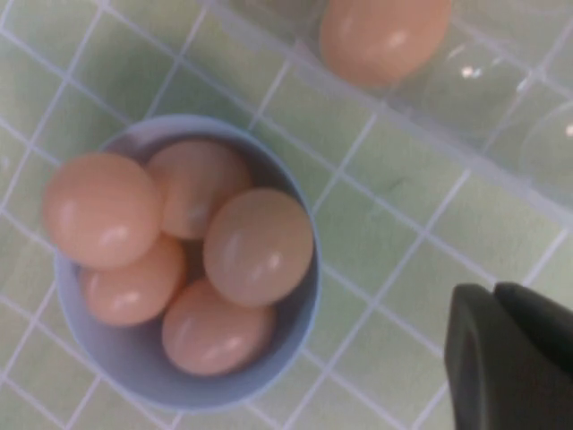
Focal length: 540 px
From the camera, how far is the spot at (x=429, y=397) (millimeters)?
The camera is 260 mm from the spot at (x=429, y=397).
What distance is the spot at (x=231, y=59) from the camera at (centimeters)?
About 26.6 cm.
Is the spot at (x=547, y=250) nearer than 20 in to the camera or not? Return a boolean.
True
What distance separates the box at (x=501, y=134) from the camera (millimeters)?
I'd estimate 238 mm.
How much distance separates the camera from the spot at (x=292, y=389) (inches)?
I'd say 10.9 in.
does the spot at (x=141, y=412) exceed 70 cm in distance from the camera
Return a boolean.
False
